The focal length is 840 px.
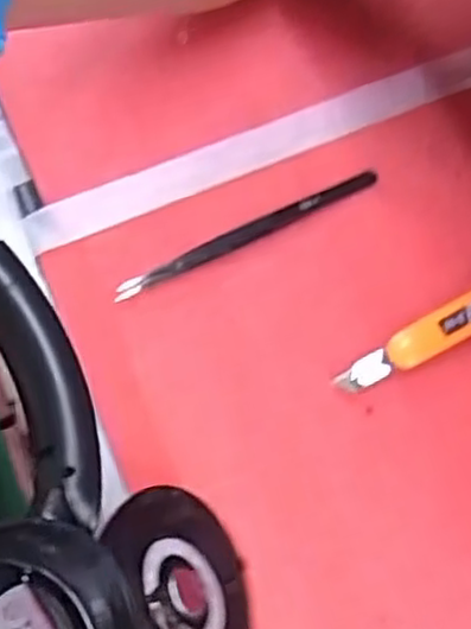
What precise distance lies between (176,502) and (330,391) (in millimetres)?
104

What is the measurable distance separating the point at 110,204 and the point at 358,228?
0.116 m

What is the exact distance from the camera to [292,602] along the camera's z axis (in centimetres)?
34.6

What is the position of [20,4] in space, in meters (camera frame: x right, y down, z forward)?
(-0.077, -0.112, 0.298)

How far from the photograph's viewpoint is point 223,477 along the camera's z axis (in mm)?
356

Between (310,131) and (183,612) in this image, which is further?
(310,131)

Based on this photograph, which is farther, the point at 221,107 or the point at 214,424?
the point at 221,107

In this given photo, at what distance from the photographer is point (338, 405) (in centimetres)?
37.1

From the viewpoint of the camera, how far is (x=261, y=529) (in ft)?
1.155

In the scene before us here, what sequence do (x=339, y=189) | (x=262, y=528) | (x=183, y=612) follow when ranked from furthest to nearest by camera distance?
(x=339, y=189) → (x=262, y=528) → (x=183, y=612)

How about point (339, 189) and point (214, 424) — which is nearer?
point (214, 424)

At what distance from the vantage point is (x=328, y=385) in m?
0.372

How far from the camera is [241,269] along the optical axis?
1.250ft

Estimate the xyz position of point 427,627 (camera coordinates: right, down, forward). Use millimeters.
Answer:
(80, 130, 354)

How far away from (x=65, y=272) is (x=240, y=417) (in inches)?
4.02

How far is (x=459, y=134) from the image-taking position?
42.0cm

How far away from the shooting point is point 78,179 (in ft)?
1.274

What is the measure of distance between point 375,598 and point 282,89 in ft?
0.781

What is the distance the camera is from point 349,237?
391mm

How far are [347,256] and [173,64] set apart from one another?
5.10 inches

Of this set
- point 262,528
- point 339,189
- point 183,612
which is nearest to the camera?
point 183,612

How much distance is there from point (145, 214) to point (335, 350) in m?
0.107

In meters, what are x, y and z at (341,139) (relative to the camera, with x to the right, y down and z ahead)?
(0.051, -0.085, 0.408)
